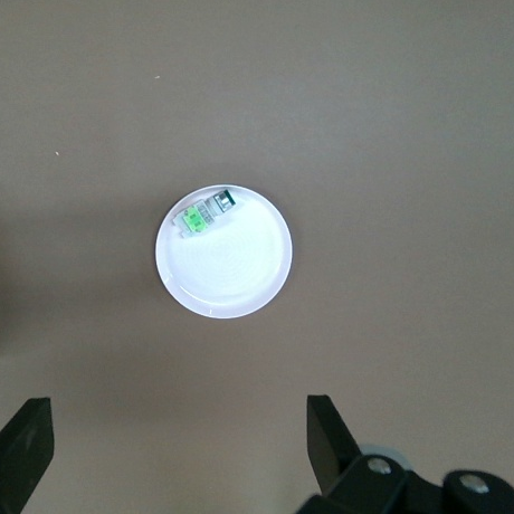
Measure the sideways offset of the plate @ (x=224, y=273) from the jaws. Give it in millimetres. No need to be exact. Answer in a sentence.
The left/right displacement of the plate @ (x=224, y=273) relative to the tool tip is 37 millimeters to the right.
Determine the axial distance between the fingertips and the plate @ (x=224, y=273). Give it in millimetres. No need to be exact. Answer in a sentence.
In the gripper's forward direction, the gap from the tips to the plate @ (x=224, y=273) measures 441 millimeters.
